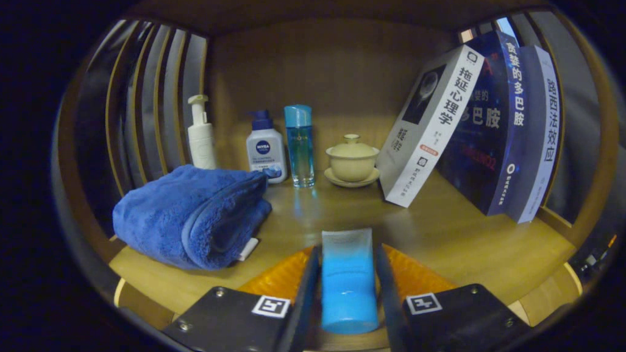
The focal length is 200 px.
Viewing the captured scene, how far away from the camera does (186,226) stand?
0.414 ft

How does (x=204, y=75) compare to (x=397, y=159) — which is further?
(x=204, y=75)

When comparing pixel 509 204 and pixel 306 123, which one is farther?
pixel 306 123

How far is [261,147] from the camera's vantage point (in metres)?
0.317

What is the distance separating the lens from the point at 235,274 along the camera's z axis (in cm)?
14.6

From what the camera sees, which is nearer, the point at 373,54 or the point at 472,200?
the point at 472,200

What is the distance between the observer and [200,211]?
0.464 ft

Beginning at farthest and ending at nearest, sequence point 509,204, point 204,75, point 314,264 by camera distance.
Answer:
point 204,75, point 509,204, point 314,264

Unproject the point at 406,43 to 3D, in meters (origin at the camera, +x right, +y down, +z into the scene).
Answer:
(0.171, -0.309, 0.282)

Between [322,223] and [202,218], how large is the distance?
132 millimetres

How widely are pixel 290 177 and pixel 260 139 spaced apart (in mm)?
98

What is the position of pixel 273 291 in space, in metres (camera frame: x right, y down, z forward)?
(-0.024, 0.069, 0.087)

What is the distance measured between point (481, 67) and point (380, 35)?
0.230m

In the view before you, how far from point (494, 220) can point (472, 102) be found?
187mm

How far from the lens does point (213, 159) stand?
313 millimetres

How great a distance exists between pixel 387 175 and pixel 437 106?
0.127m

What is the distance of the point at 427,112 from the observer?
198 mm

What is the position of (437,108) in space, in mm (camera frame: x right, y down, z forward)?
(133, -86, 176)

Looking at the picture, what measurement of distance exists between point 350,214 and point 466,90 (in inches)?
8.77

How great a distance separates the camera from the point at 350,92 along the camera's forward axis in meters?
0.337

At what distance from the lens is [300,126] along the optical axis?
28.1cm

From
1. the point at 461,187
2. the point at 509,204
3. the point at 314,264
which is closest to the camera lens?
the point at 314,264

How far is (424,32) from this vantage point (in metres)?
0.261
